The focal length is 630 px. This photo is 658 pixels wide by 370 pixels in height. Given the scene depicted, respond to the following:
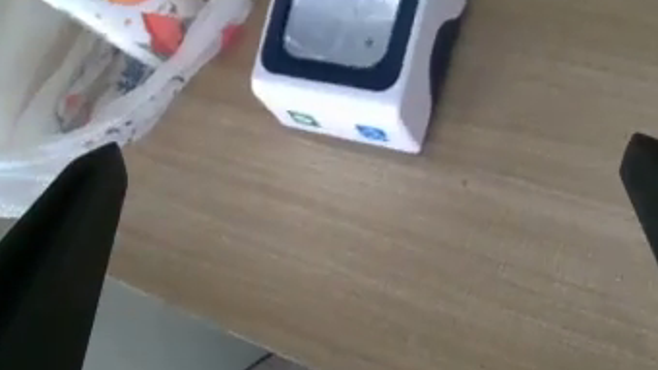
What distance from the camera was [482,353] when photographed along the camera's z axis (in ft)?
1.06

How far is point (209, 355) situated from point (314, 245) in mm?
926

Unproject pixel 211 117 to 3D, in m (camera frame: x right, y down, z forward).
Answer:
(-0.080, -0.046, 0.431)

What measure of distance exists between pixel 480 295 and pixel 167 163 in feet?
0.76

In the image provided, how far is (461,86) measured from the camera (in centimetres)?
36.6

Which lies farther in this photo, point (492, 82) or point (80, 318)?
point (492, 82)

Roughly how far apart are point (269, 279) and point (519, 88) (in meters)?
0.18

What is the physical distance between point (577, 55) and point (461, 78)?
0.208 ft

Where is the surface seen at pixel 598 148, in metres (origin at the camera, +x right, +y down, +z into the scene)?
(0.140, -0.019, 0.329)

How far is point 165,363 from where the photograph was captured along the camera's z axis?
4.136 ft

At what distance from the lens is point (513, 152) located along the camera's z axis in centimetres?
34.5

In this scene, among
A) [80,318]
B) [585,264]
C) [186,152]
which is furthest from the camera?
[186,152]

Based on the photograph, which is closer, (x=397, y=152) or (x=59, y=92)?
(x=397, y=152)

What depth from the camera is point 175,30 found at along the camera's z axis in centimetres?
42.2

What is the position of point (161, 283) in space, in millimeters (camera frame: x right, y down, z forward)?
(-110, 65, 414)

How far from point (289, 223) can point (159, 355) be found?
3.265 feet

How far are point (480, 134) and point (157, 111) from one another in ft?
0.73

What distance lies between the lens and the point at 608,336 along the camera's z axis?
0.30 m

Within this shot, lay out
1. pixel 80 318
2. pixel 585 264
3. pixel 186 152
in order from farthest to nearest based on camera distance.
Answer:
pixel 186 152, pixel 585 264, pixel 80 318

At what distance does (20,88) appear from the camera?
478 millimetres

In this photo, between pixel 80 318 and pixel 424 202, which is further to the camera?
pixel 424 202

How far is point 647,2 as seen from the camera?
34.0 cm

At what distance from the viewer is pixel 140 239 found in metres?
0.43
